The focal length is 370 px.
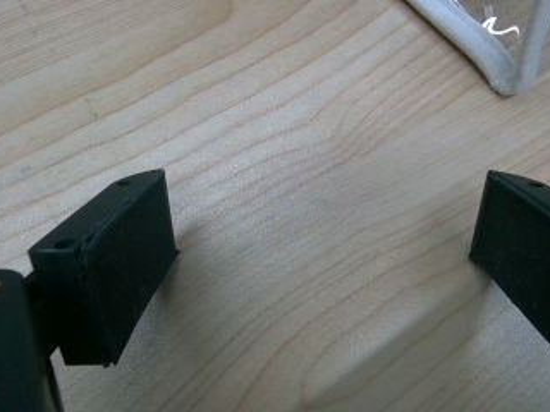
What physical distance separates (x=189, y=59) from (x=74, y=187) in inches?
2.27

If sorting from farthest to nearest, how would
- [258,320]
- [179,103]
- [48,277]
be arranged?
[179,103] > [258,320] > [48,277]

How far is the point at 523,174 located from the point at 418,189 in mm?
34

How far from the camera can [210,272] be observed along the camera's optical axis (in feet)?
0.333

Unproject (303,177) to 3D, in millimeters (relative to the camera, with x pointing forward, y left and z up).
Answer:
(112, -9, 8)

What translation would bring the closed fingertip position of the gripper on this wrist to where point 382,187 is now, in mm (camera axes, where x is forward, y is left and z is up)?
(2, -20, 1)

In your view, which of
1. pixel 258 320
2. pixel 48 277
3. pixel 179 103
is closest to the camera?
pixel 48 277

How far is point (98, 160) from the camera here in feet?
0.384

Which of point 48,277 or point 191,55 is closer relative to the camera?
point 48,277

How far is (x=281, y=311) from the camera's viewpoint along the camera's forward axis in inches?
3.79

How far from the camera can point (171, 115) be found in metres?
0.123

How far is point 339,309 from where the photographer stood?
0.314 ft

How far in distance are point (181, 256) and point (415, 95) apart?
0.091 meters

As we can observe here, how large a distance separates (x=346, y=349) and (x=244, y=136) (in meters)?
0.069

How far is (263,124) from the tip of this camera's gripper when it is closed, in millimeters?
30

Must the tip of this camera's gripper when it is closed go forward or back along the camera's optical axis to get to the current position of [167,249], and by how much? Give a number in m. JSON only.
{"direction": "back", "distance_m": 0.017}

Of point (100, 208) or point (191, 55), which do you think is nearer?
point (100, 208)

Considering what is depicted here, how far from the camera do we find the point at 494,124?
0.383 ft

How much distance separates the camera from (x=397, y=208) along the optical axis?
10.6 centimetres

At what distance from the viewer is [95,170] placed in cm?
11.6

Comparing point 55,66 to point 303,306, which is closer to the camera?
point 303,306

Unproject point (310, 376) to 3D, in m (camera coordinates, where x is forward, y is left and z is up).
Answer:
(0.090, -0.009, -0.041)

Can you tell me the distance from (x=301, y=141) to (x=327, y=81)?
26mm

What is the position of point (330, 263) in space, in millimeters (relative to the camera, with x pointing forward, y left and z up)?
(101, -15, -16)

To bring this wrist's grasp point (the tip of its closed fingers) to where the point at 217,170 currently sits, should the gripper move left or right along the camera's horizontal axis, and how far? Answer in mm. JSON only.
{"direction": "left", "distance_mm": 29}

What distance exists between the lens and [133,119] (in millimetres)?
123

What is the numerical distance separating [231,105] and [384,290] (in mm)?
75
